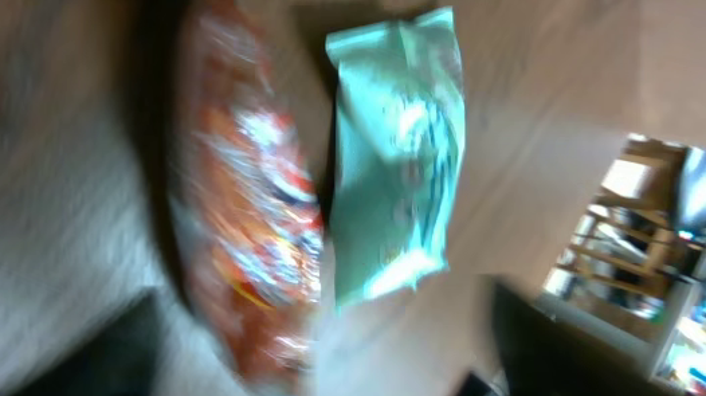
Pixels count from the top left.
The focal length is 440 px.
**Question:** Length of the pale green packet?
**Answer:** 109 mm

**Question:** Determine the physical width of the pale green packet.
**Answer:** 51 mm

